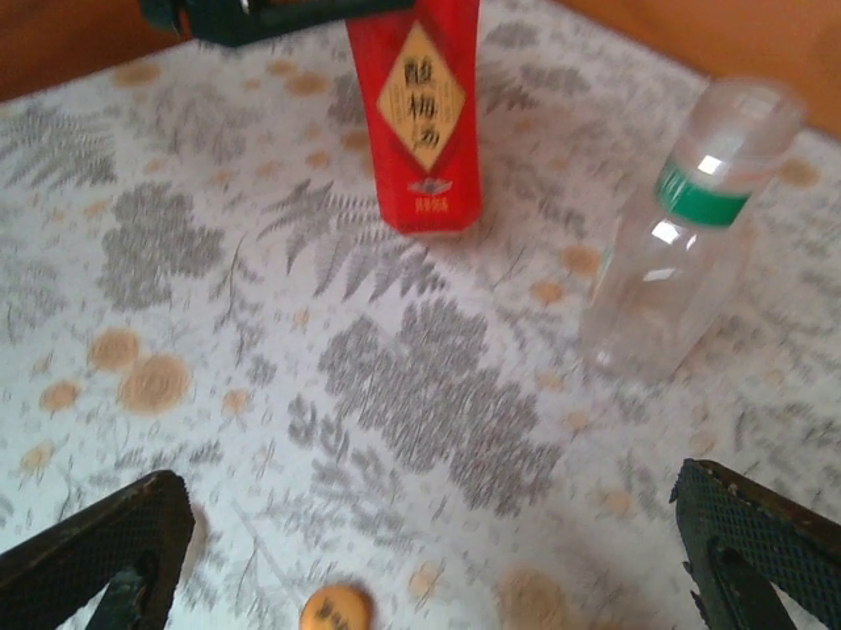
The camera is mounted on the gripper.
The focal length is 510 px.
**Question:** the white bottle near [676, 261] how wide
No need to be exact.
**Answer:** around 6 centimetres

**Question:** In this picture, how far from the camera is the white bottle near [676, 261]? No need to be exact.
**Answer:** around 23 centimetres

**Question:** Give me a length estimate for the white bottle near [676, 261]. No need to be exact.
**Answer:** around 16 centimetres

